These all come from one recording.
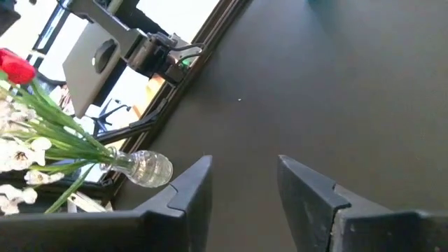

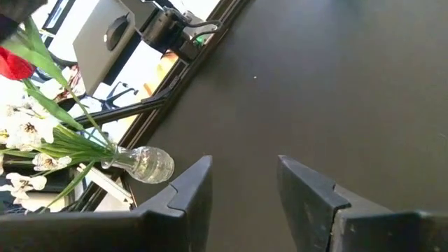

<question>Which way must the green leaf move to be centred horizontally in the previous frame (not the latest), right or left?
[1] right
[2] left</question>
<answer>1</answer>
